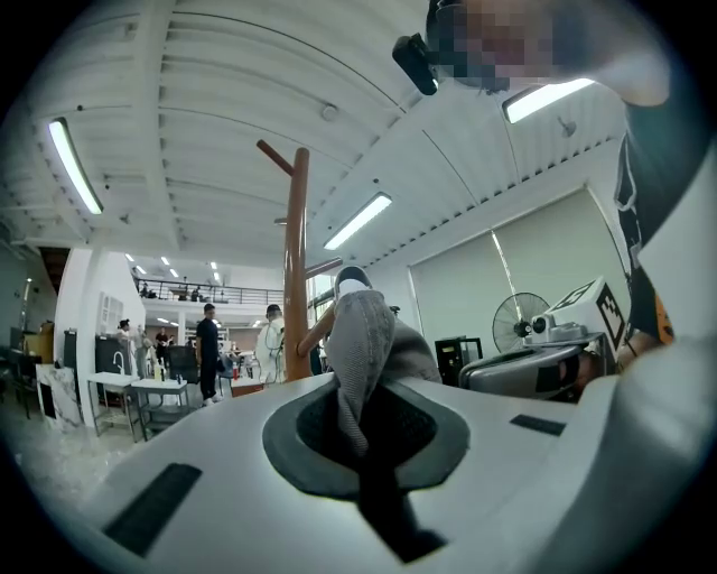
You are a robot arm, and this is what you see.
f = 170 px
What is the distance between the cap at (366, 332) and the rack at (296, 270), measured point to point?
Around 18 centimeters.

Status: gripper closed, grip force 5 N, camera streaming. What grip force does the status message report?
5 N

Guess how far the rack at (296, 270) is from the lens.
Around 23 centimeters.

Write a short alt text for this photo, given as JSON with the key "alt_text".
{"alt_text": "Fisheye view of a bright white workshop with a brown wooden stand, people in the background and a balcony beyond"}

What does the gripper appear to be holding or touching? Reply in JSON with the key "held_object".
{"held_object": "grey fabric item"}

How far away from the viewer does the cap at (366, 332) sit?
Around 9 centimeters.

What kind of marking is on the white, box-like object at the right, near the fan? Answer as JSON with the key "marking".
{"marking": "black and white blocky pattern, like a fiducial marker"}

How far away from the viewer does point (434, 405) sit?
Around 6 centimeters.

